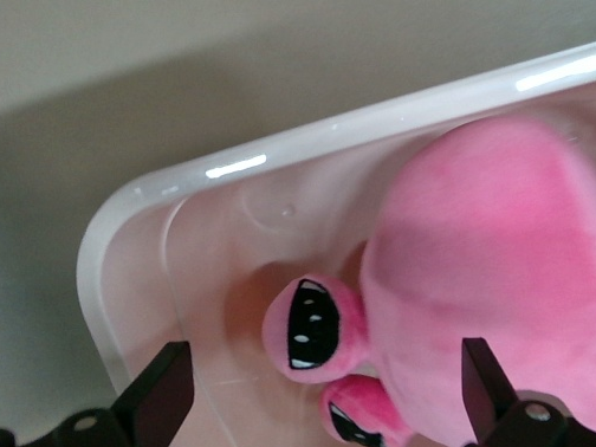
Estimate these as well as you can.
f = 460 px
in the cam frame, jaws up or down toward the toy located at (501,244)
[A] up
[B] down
[A]
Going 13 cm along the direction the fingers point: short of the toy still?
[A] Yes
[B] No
[B]
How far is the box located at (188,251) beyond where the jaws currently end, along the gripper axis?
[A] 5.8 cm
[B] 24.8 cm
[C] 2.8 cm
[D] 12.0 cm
[D]
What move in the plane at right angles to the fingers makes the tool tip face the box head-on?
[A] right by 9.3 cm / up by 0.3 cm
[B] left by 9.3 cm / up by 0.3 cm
[B]
